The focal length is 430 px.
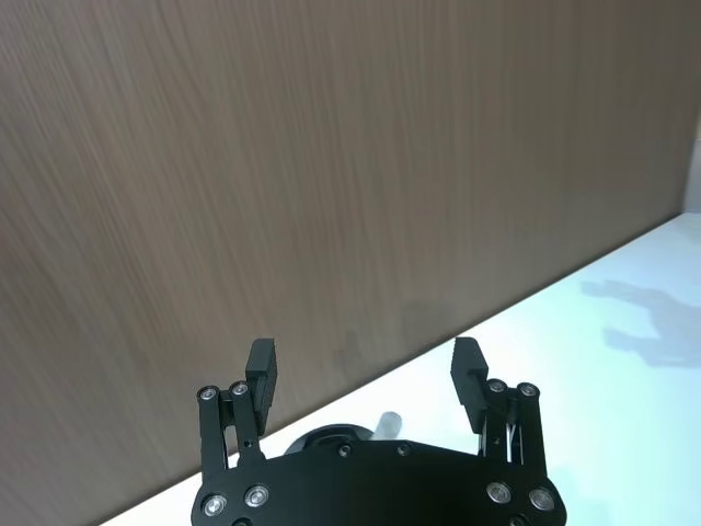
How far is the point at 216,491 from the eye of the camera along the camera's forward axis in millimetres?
121

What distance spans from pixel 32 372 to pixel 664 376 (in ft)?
1.730

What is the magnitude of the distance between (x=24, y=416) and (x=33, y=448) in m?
0.029

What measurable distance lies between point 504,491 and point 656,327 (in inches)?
17.86

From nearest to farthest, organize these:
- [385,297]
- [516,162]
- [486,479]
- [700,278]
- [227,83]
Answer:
[486,479]
[227,83]
[385,297]
[516,162]
[700,278]

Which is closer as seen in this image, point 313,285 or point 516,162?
point 313,285

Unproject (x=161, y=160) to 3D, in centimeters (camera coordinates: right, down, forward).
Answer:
(-12.7, -7.1, 28.9)

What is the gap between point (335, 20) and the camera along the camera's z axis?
1.035 ft

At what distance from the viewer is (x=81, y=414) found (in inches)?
12.61

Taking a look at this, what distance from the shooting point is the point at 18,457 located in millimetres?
308

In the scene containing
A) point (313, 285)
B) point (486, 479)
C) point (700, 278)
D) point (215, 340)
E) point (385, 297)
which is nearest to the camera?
point (486, 479)

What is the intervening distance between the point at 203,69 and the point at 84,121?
80 millimetres

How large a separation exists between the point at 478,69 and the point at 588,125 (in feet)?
0.626

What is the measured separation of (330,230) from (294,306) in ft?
0.243

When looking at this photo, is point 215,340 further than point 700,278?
No

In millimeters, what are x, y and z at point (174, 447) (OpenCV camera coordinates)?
(-151, 157, 368)

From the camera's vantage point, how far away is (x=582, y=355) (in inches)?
17.37

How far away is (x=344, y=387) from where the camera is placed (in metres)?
0.445

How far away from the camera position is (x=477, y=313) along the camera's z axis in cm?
51.2

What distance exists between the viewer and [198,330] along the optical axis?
0.344m

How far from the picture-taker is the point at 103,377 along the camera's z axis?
0.319 metres

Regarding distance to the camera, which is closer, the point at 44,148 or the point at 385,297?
the point at 44,148

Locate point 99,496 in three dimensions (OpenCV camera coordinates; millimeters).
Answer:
(-205, 189, 349)
